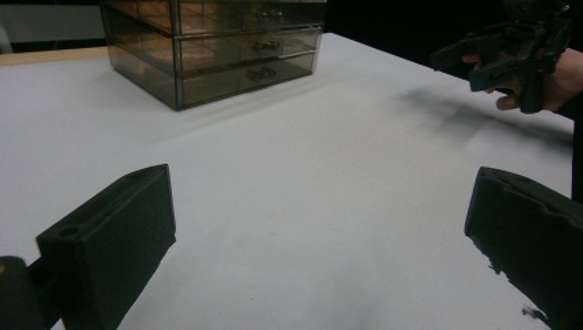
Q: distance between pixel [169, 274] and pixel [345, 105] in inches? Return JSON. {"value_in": 11.5}
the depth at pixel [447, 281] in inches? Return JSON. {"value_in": 7.3}
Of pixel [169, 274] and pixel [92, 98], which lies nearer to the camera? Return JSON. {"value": "pixel [169, 274]"}
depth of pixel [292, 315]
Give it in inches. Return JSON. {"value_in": 5.9}
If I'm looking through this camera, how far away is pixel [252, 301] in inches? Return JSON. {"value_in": 6.0}
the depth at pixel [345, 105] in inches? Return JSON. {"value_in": 14.9}
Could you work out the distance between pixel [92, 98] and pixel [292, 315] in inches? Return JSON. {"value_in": 11.0}
